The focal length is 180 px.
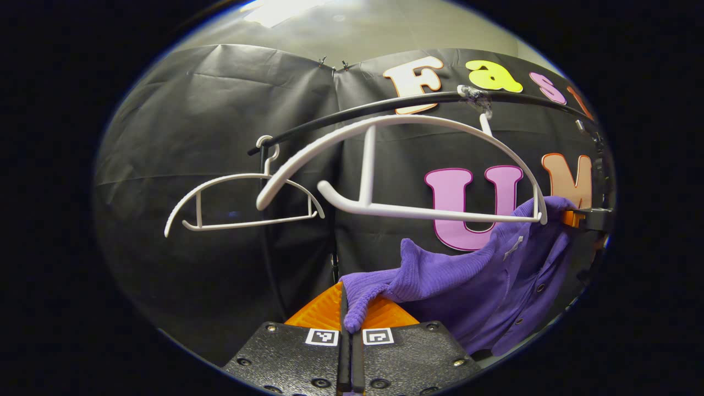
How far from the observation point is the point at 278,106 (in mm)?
458

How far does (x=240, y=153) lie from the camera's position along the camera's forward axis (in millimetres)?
371

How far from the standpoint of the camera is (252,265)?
39.2 centimetres

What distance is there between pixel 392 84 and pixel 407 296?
2.573 ft

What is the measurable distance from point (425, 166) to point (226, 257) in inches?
24.97

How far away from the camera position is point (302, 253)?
556 millimetres

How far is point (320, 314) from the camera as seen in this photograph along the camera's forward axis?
0.272 ft

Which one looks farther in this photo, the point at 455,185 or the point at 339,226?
the point at 339,226

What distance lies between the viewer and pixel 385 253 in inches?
22.52

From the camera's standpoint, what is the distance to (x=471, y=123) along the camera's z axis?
40.4 cm

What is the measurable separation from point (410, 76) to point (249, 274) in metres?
0.95

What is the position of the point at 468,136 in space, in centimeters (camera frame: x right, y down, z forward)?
(35.6, -22.9, 40.7)

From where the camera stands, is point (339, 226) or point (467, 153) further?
point (339, 226)

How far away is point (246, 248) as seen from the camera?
384 millimetres

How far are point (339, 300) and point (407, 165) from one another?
521 millimetres

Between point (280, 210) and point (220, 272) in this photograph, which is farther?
point (280, 210)

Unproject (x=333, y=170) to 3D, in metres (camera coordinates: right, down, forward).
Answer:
(-0.064, -0.132, 0.618)

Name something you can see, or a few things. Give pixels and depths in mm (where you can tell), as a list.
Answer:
- black rail [385, 104]: 189 mm
- purple ribbed knit garment [467, 275]
- black cloth wall [209, 110]
- smaller white plastic hanger [242, 203]
- large white plastic hanger [396, 165]
